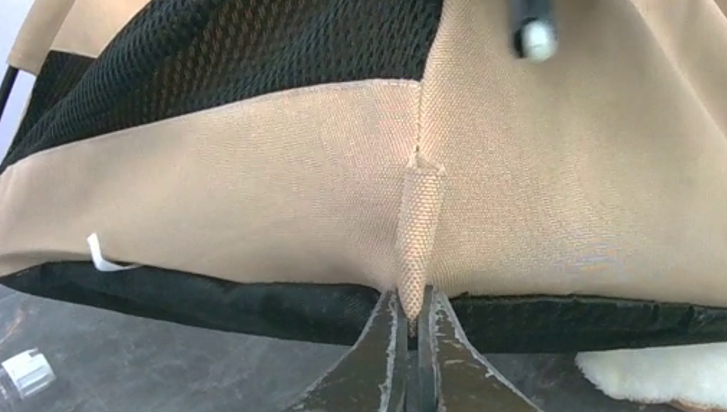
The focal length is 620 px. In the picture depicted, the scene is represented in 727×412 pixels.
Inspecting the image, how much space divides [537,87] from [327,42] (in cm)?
6.2

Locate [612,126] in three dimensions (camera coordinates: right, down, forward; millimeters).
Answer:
(81, -26, 196)

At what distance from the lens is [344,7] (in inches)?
6.89

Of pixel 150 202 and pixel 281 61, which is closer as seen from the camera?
pixel 281 61

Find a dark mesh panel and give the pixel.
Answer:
(278, 10)

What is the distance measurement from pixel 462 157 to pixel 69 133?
144 mm

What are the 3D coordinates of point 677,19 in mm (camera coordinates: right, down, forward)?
(131, -78, 250)

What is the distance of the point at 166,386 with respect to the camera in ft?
1.706

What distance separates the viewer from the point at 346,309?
0.637ft

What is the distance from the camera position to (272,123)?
0.612 feet

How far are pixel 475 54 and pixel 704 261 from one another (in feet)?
0.454

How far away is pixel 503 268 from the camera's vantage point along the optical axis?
18.2 cm

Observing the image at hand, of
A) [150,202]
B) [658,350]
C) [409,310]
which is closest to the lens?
[409,310]

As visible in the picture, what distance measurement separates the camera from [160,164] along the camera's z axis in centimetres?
21.1

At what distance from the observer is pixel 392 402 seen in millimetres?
84

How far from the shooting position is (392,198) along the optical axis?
0.542 feet

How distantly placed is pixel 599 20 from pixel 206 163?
0.426 ft
